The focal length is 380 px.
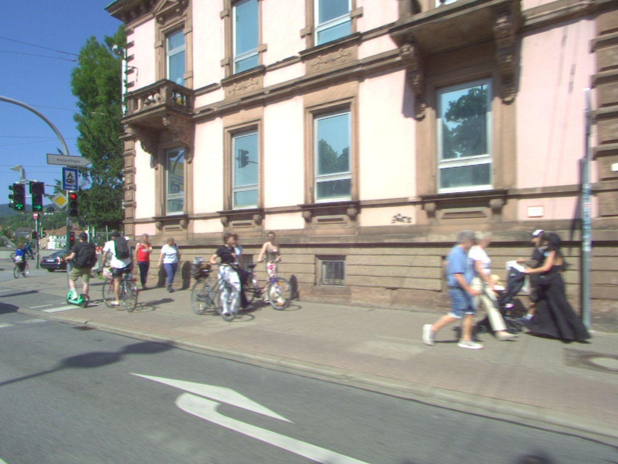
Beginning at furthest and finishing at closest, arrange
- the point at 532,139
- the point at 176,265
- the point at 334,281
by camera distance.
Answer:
1. the point at 176,265
2. the point at 334,281
3. the point at 532,139

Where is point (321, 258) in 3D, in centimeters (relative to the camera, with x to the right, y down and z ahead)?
(32, 67, 1001)

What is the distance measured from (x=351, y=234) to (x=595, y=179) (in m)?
4.95

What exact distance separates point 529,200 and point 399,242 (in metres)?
2.69

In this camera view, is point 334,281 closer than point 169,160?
Yes

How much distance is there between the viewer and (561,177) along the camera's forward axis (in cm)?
706

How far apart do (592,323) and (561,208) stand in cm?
205

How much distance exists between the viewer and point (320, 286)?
9936 mm

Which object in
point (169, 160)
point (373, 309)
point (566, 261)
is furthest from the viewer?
point (169, 160)

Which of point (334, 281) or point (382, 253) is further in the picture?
point (334, 281)

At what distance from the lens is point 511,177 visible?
7468 millimetres

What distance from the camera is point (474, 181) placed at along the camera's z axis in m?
8.31

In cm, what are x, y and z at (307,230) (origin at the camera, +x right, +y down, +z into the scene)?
(-5, -5, 1013)

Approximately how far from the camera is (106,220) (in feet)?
65.0

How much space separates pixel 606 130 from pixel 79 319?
1064 centimetres

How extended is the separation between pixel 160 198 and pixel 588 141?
1243 centimetres

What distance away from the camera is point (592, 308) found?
250 inches

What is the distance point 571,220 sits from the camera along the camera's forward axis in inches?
273

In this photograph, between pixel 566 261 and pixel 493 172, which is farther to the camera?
pixel 493 172

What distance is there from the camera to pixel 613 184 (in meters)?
6.52

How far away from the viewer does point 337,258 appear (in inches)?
382

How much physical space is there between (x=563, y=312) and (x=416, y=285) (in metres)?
3.10

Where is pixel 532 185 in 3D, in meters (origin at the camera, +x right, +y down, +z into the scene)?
(4.32, -0.86, 7.31)
